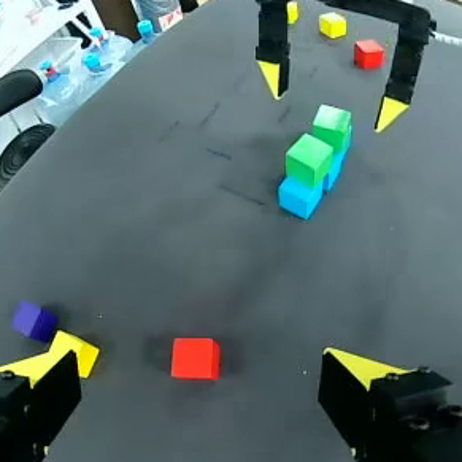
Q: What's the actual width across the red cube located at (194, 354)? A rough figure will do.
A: 3 cm
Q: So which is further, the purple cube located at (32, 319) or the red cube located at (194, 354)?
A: The purple cube
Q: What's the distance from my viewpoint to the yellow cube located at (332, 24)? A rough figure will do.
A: 41 cm
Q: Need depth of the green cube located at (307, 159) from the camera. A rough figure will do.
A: 26 cm
